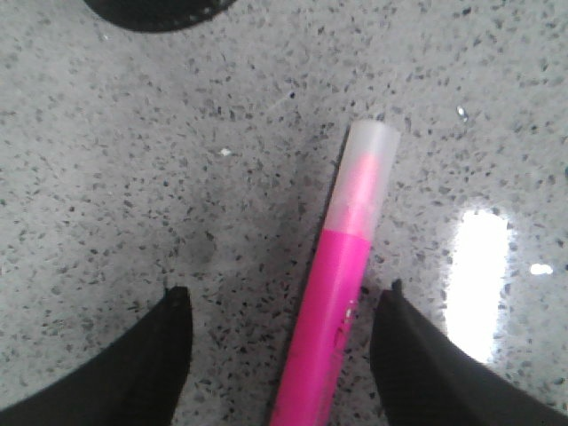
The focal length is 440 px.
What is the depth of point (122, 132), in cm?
16.1
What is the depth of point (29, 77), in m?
0.172
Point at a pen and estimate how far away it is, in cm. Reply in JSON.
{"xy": [312, 367], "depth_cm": 12.3}
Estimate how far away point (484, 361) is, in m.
0.130
